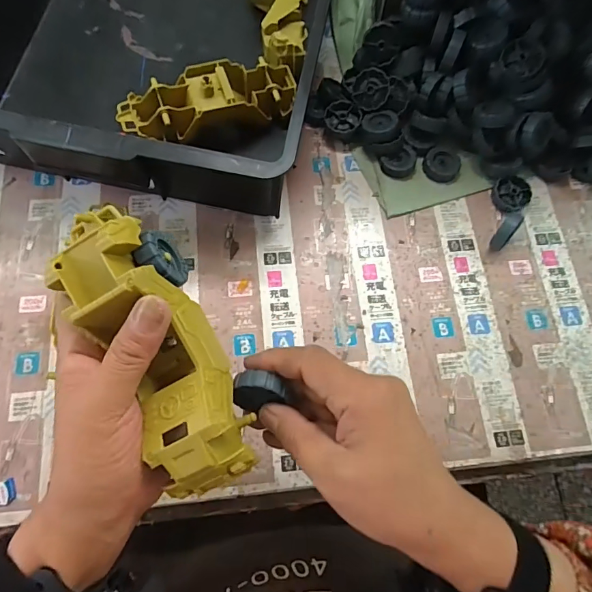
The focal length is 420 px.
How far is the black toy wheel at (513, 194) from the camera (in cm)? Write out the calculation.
Edge pixels: (491, 194), (532, 194)
Real span ≈ 4.4 cm
Span in the image = 532 - 491 = 41 px
Depth = focal length × real span / span in the image = 420 × 4.4 / 41 = 45.1 cm
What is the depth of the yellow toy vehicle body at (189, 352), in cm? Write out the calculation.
Edge pixels: (77, 213), (225, 485)
Real span ≈ 17.9 cm
Span in the image = √((225 - 77)² + (485 - 213)²) = 310 px
Depth = focal length × real span / span in the image = 420 × 17.9 / 310 = 24.3 cm
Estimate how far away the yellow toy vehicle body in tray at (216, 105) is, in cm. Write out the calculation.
Edge pixels: (116, 121), (295, 81)
Real span ≈ 19.1 cm
Span in the image = √((295 - 116)² + (121 - 81)²) = 183 px
Depth = focal length × real span / span in the image = 420 × 19.1 / 183 = 43.8 cm
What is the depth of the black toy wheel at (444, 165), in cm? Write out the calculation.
Edge pixels: (422, 165), (461, 165)
Real span ≈ 4.2 cm
Span in the image = 461 - 422 = 39 px
Depth = focal length × real span / span in the image = 420 × 4.2 / 39 = 45.2 cm
